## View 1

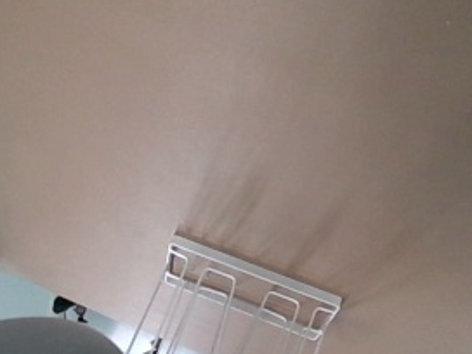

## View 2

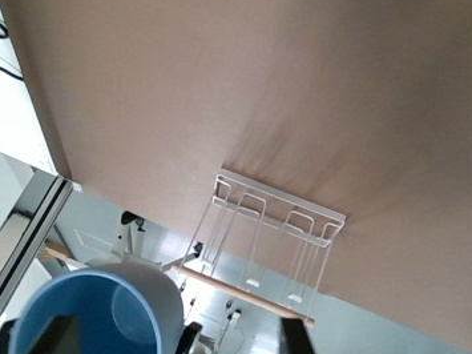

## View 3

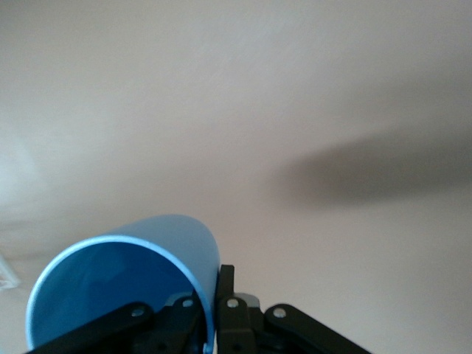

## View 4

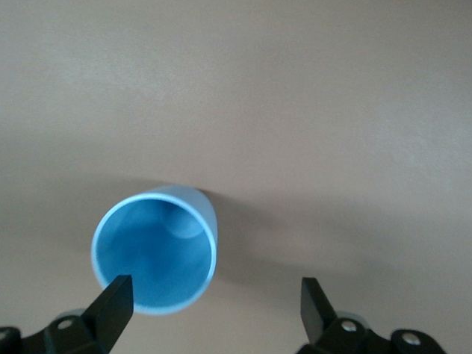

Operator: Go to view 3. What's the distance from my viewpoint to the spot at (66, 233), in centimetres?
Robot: That's 60.0 cm.
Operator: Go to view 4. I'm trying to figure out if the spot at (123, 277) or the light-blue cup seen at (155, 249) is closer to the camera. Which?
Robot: The spot at (123, 277) is nearer the lens.
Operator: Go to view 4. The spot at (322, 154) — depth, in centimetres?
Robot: Roughly 27.5 cm.
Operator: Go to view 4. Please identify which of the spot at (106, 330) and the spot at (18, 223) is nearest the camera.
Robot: That's the spot at (106, 330).
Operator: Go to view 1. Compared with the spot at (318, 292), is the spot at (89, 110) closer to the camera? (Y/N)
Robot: Y.
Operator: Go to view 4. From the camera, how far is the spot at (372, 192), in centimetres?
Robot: The camera is 27.9 cm from the spot at (372, 192).
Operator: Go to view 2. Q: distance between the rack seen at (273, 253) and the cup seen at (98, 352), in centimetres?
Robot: Just about 80.9 cm.
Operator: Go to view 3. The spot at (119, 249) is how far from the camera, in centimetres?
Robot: The camera is 17.4 cm from the spot at (119, 249).
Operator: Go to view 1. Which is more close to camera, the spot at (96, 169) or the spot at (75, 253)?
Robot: It's the spot at (96, 169).
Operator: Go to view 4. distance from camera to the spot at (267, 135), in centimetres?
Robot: Around 27.3 cm.
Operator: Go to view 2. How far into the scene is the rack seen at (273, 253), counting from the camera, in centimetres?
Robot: It's 109.0 cm away.
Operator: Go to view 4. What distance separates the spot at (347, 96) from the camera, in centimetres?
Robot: Approximately 26.8 cm.
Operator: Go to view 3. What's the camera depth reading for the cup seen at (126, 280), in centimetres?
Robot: Looks like 17.7 cm.
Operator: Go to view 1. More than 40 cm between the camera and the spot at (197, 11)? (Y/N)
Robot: Y.
